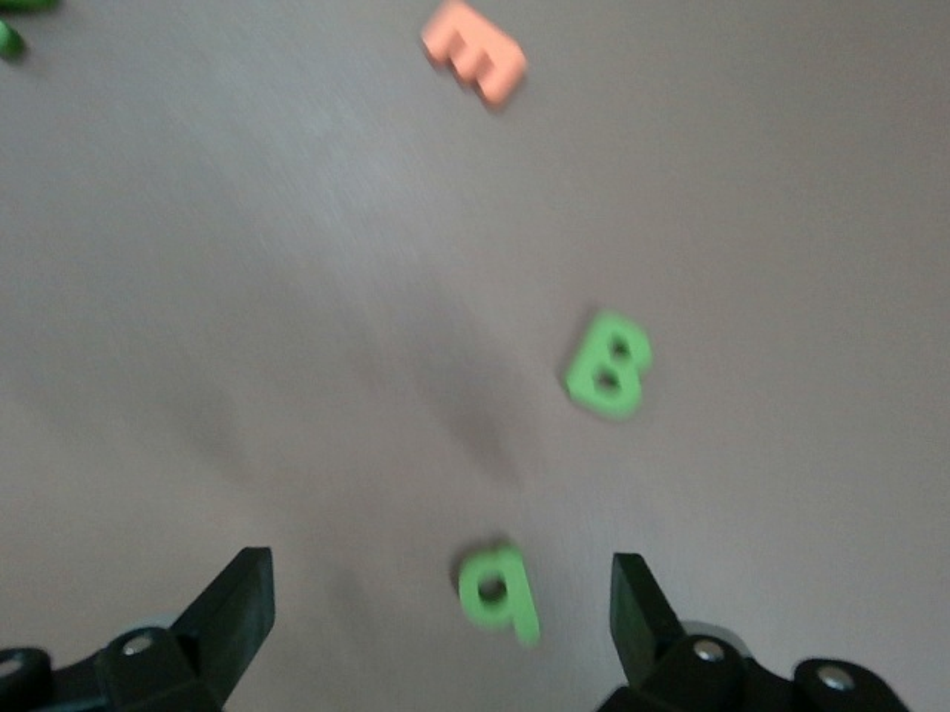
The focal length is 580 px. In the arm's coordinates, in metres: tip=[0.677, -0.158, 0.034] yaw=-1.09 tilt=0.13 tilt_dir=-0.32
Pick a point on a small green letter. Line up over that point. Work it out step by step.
Small green letter: pixel (493, 577)
Where the gripper would land: (440, 539)
Error right in the image ≈ 0.018 m
Error up in the image ≈ -0.013 m
Image right, in the arm's axes = (cos(yaw), sin(yaw)) = (cos(-1.09), sin(-1.09)) = (0.462, -0.887)
Image up, in the arm's axes = (-sin(yaw), cos(yaw)) = (0.887, 0.462)
Move = error right * image right + error up * image up = 0.018 * (0.462, -0.887) + (-0.013) * (0.887, 0.462) = (-0.003, -0.022) m
Target = tip + move = (0.677, -0.158) + (-0.003, -0.022) = (0.674, -0.180) m
Distance to move = sqrt((-0.003)^2 + (-0.022)^2) = 0.022 m
Lined up before the move (within 0.02 m)? 0.022 >= 0.02, so no
